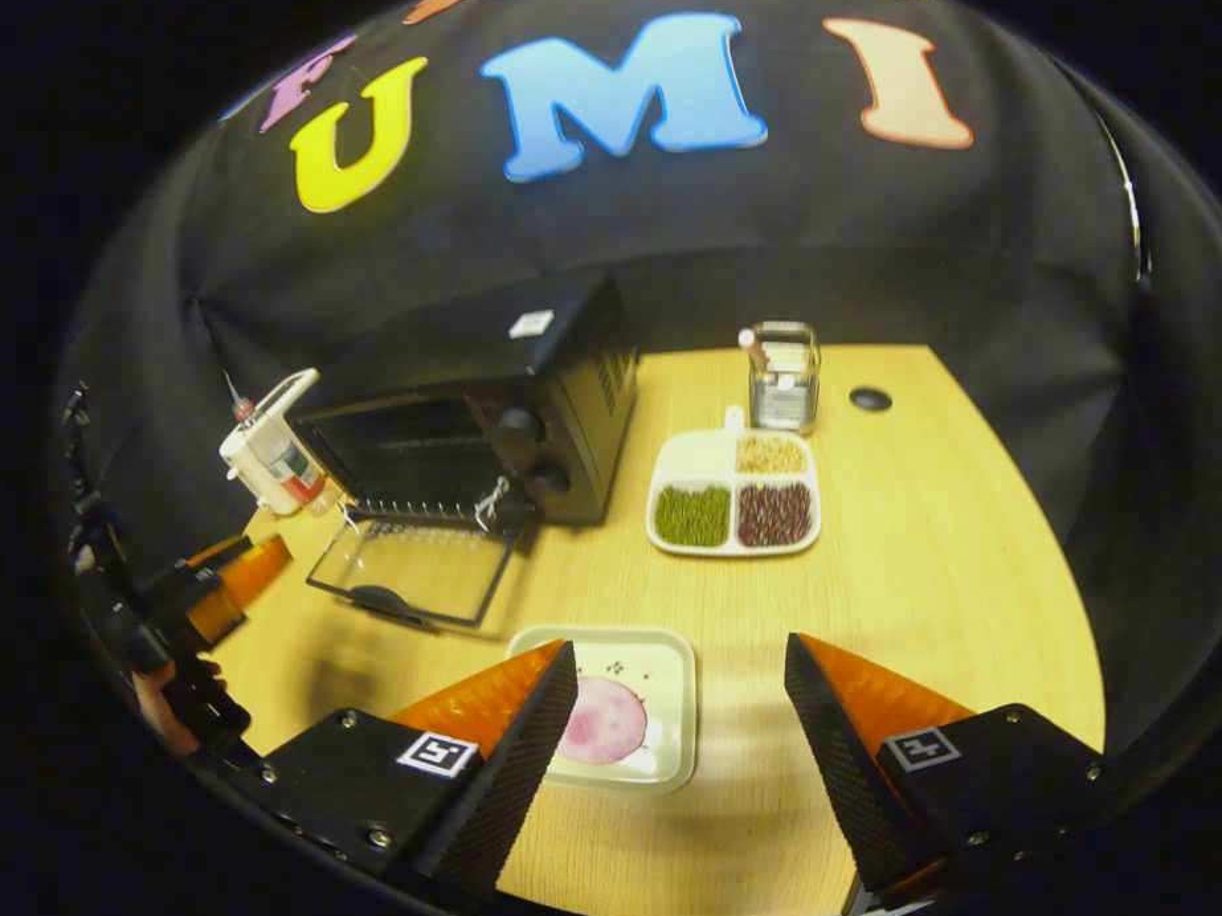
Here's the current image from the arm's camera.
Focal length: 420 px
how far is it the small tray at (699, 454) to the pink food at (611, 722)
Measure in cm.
29.2 cm
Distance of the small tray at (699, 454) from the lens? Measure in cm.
42.7 cm
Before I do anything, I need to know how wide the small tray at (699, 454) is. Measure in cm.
15.6 cm
